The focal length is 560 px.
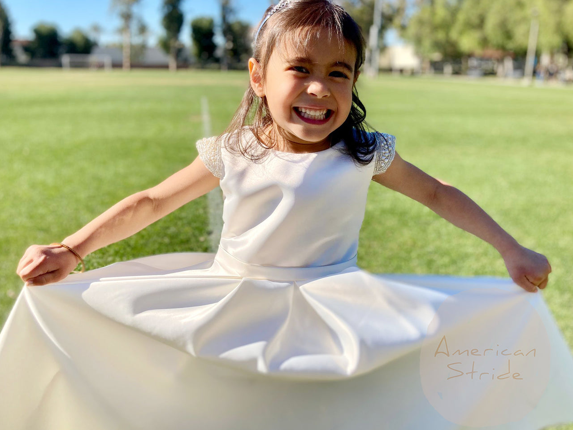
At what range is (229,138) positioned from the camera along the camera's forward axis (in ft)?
5.45

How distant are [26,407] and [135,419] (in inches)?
10.7

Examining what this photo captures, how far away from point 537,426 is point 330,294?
2.46 ft

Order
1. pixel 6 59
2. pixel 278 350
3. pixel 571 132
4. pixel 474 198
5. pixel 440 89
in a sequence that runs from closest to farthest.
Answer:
1. pixel 278 350
2. pixel 474 198
3. pixel 571 132
4. pixel 440 89
5. pixel 6 59

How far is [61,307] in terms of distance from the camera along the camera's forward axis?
1.46m

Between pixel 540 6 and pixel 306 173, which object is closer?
pixel 306 173

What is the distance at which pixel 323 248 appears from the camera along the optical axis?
1.59m

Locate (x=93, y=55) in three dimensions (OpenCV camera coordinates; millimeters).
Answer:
(-23700, -19544, 68972)

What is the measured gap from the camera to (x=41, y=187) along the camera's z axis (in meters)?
6.98

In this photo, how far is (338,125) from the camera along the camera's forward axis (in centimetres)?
151

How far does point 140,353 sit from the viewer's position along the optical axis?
145 cm

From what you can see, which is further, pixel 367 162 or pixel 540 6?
pixel 540 6

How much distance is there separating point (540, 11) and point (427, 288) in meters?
52.0

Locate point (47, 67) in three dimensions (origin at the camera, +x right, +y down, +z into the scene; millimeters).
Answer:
(-28522, -17643, 67014)

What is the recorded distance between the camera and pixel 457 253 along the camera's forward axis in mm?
4832

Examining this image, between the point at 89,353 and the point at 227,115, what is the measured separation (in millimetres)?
3977

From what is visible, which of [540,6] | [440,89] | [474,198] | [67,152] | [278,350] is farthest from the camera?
[540,6]

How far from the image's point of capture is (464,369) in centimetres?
157

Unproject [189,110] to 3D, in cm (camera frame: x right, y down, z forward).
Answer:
(-233, -250, 1350)

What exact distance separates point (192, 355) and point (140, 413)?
8.8 inches

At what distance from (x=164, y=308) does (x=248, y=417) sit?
35 cm

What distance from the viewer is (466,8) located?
2431 inches
